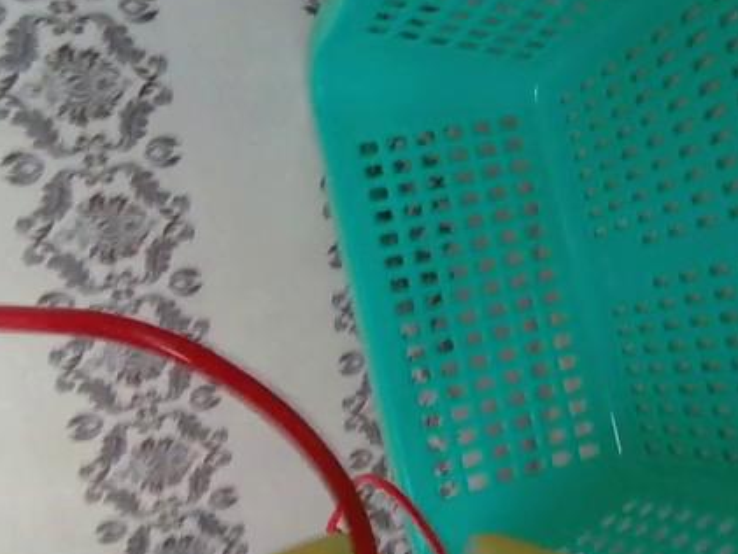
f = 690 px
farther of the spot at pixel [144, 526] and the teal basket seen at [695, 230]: the spot at pixel [144, 526]
